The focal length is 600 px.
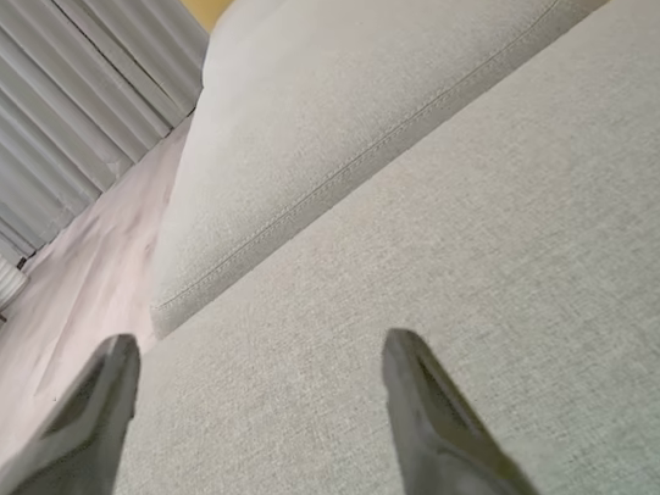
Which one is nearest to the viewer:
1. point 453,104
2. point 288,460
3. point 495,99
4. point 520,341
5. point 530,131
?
point 520,341

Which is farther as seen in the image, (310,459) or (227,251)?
(227,251)

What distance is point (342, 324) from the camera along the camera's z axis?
292 millimetres

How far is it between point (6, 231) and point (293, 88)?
373.2 centimetres

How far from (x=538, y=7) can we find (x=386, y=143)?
17.2cm

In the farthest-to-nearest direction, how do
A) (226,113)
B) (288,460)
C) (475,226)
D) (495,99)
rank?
(226,113), (495,99), (475,226), (288,460)

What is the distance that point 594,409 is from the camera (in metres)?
0.186

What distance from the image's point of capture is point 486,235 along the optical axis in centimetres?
27.9

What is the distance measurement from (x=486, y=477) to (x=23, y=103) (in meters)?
4.053

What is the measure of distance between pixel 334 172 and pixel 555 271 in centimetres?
37.2

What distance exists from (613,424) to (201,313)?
0.324 metres

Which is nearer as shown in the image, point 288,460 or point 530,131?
point 288,460

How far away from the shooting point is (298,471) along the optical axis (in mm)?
235

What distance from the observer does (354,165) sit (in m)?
0.591

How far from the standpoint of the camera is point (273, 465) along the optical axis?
24.6cm

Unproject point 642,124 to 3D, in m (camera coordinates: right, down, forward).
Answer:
(0.130, -0.051, 0.274)

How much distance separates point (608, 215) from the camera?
0.243 m

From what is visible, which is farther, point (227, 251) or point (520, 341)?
point (227, 251)

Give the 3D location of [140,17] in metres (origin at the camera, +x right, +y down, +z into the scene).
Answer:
(-1.083, -1.314, 3.447)

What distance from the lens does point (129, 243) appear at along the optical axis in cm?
237.2

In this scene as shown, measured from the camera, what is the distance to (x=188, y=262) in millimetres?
642

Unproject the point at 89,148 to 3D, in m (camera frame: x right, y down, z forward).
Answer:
(-1.515, -0.631, 3.701)
